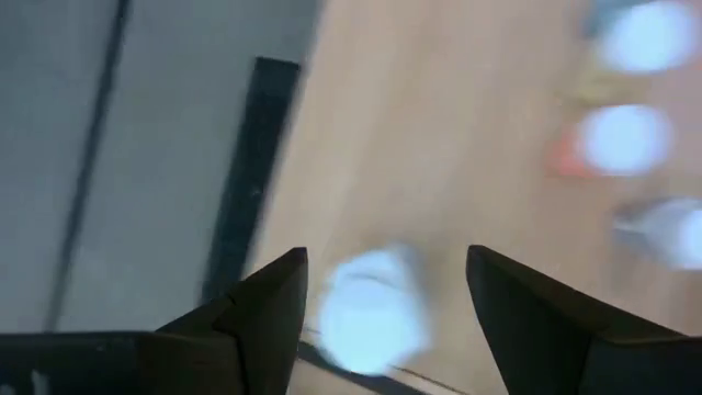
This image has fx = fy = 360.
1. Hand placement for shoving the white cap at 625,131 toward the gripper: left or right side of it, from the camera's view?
right
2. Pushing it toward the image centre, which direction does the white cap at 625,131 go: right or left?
left
